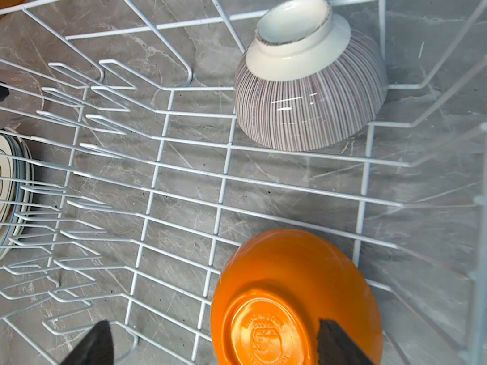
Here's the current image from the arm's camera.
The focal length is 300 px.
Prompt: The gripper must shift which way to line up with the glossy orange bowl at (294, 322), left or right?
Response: Easy: right.

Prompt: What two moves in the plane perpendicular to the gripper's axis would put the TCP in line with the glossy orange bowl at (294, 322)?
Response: It's 4.3 cm right and 5.0 cm down in the gripper's frame.

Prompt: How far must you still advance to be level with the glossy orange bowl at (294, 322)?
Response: 4.2 cm.

